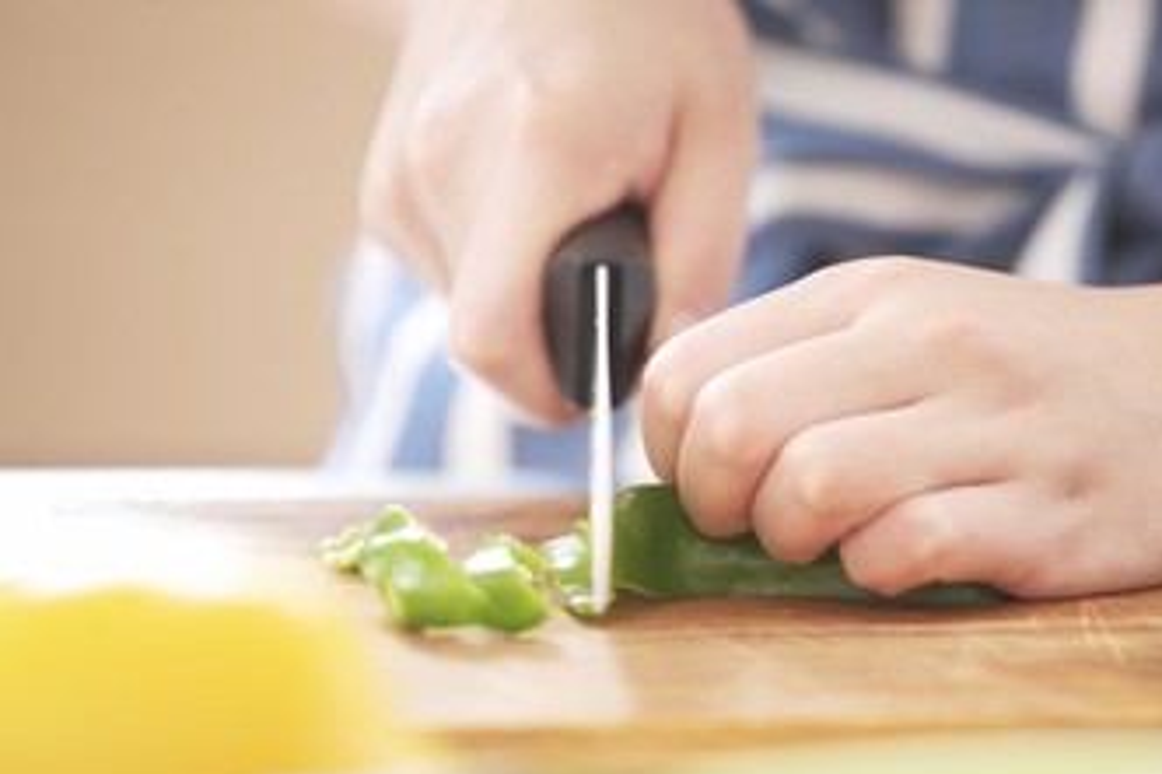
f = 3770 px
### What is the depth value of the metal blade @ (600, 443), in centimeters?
51.8

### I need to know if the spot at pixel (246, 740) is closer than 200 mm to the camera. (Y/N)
N

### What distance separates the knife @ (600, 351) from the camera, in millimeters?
541

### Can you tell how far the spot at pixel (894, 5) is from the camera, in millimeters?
671

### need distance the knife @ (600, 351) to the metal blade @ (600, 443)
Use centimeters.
2.6

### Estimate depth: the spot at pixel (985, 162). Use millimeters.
662

